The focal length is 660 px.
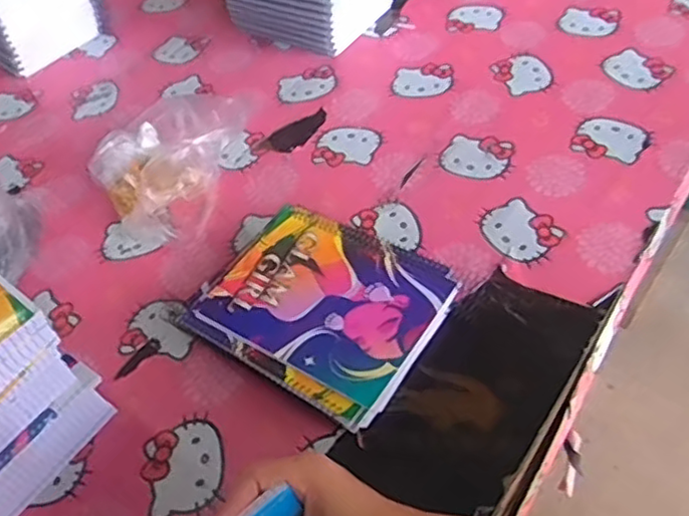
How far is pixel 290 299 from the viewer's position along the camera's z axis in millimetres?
616

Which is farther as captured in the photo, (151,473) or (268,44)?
(268,44)

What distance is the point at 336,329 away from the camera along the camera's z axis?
1.924 feet

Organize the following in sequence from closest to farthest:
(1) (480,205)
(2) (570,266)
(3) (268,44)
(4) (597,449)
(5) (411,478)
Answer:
(5) (411,478) < (2) (570,266) < (1) (480,205) < (3) (268,44) < (4) (597,449)

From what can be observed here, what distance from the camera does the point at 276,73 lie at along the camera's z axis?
96.1 centimetres

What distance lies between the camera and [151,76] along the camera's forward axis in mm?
1008

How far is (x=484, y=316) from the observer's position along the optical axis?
642mm

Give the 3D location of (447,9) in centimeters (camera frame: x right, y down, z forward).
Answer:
(15.8, -38.0, 101.4)

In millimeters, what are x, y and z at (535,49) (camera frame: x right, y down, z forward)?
(266, -290, 922)

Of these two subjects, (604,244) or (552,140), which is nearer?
(604,244)

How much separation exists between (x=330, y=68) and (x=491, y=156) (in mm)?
286

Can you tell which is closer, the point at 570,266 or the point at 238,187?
the point at 570,266

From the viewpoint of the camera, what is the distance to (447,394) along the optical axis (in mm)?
595

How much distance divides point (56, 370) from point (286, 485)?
268 mm

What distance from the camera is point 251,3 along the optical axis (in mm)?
981

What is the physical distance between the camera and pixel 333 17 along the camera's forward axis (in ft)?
3.017

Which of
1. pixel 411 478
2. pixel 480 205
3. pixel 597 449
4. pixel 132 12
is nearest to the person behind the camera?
pixel 411 478

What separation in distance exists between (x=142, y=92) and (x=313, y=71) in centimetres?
25.8

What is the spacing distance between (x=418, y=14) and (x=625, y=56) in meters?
0.310

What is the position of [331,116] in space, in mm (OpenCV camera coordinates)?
(-17, -187, 880)

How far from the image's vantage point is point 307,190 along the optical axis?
78.8 cm

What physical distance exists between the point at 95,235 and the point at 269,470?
476mm

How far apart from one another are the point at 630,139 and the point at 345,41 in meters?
0.414
